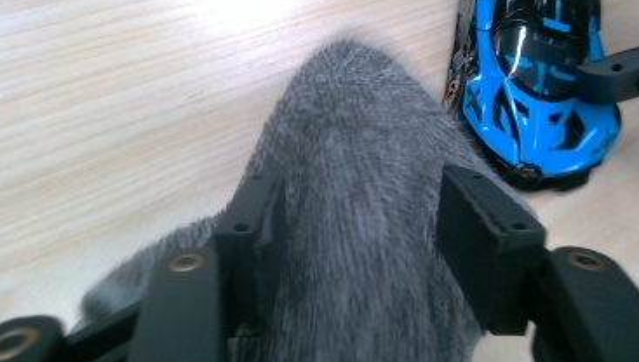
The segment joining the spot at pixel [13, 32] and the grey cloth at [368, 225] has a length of 18.0 cm.
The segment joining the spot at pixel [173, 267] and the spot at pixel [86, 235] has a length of 8.7 cm.
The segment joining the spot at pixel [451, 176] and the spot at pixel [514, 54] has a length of 10.1 cm.
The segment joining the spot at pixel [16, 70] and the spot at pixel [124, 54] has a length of 4.2 cm.
